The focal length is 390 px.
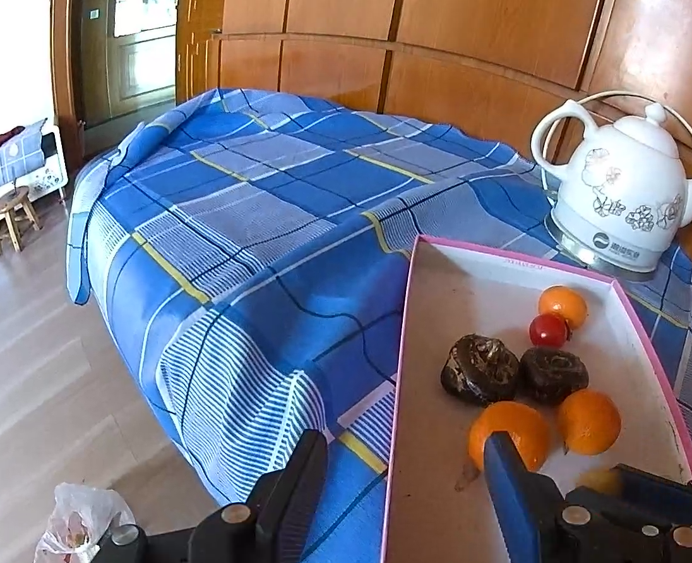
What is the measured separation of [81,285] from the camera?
0.440 m

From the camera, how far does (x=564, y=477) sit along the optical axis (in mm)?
168

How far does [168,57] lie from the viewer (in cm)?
323.0

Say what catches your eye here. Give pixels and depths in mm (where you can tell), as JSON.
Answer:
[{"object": "white flowered electric kettle", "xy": [622, 194], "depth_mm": 309}, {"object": "small stool", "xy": [13, 219]}, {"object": "orange", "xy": [524, 434], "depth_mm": 155}, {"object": "shallow pink-rimmed box", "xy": [401, 402]}, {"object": "plastic bag", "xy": [73, 535]}]

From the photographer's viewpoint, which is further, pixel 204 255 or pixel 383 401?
pixel 204 255

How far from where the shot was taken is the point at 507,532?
0.073 meters

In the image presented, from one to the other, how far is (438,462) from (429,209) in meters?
0.263

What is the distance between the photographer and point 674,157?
28.6cm

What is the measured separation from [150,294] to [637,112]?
637mm

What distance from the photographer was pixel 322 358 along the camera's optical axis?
0.207 metres

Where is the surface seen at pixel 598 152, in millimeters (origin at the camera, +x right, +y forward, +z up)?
(252, 325, 145)

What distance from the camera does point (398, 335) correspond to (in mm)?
249

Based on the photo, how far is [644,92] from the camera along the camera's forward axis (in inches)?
15.18

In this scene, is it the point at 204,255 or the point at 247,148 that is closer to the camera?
the point at 204,255

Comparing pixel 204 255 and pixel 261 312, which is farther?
pixel 204 255

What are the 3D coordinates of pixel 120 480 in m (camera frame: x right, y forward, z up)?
(-0.494, 0.637, -0.385)

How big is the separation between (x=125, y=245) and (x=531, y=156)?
0.601 m

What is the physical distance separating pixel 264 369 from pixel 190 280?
0.388ft
